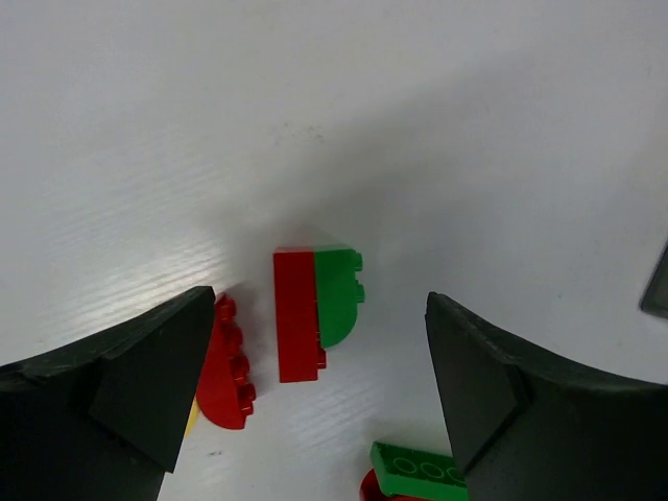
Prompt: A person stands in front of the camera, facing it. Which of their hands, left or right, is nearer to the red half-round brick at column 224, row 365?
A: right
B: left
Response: A

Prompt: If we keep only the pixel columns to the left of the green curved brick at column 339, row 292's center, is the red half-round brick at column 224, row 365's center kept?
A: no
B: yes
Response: B

